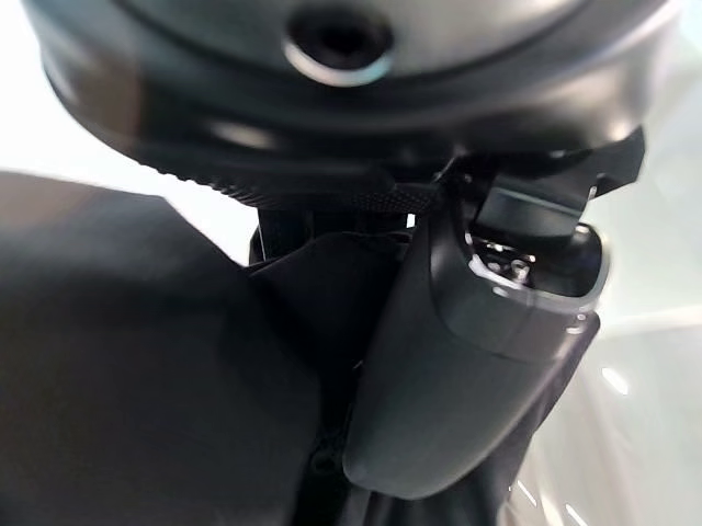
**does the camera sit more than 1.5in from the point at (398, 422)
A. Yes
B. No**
A

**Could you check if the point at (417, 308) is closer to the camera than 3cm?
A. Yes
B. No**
B

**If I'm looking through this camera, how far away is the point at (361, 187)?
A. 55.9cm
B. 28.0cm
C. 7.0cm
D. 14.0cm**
C

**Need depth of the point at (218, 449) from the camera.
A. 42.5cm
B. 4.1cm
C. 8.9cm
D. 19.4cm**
C

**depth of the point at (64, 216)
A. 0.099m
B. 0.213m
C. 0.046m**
A

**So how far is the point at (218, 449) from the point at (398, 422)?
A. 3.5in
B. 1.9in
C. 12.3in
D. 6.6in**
B

